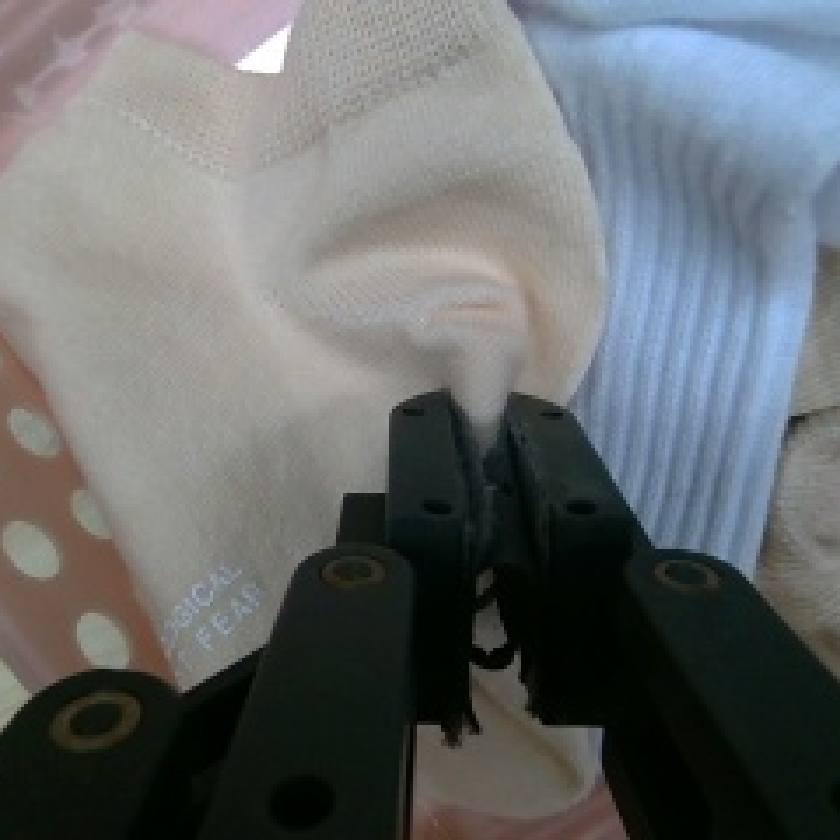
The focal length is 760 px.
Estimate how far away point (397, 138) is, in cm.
9.4
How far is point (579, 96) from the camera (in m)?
0.09
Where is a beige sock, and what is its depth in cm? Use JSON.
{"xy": [271, 253], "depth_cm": 10.8}
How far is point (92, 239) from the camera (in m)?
0.11
